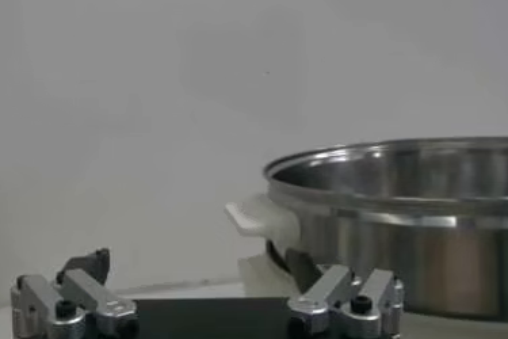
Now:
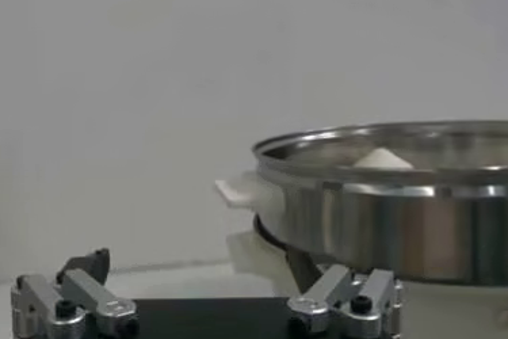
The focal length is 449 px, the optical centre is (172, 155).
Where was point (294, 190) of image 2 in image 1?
[308, 216]
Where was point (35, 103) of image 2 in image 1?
[40, 122]
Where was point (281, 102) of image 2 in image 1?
[289, 118]
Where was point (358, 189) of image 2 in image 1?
[375, 218]
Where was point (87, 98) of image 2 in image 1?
[92, 116]
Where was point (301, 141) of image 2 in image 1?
[313, 160]
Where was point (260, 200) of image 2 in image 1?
[273, 226]
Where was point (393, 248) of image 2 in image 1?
[414, 281]
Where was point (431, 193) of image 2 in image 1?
[453, 223]
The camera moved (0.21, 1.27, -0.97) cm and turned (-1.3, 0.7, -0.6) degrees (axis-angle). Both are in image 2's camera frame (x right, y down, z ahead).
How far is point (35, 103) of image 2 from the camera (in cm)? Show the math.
Match in image 1: (40, 122)
Lens distortion: small
With the camera's turn undone = (40, 122) rotated by (1.3, -0.7, 0.6) degrees = (34, 110)
Parallax in y = 110 - 103 = 7 px, too small to triangulate
Estimated depth ~ 70.1 cm
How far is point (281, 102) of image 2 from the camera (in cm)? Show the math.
Match in image 1: (289, 118)
Lens distortion: small
With the camera's turn undone = (289, 118) rotated by (1.3, -0.7, 0.6) degrees = (284, 109)
Parallax in y = 109 - 102 = 7 px, too small to triangulate
Estimated depth ~ 69.3 cm
